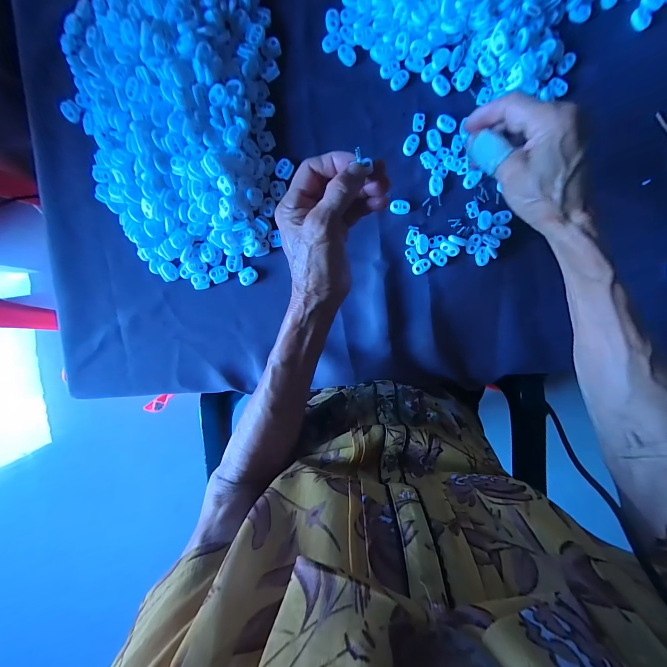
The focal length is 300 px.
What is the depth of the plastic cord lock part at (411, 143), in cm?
34.2
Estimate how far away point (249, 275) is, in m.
0.351
